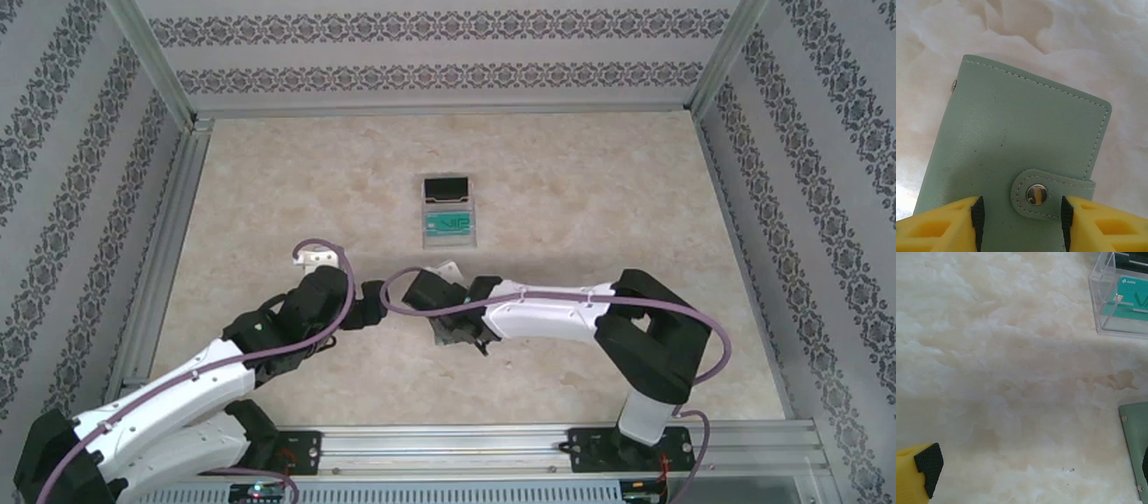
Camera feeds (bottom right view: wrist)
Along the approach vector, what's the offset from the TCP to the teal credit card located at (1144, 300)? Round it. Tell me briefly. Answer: The teal credit card located at (1144, 300): 9 inches.
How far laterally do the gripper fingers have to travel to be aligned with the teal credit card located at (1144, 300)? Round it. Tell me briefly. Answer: It's 5 inches right.
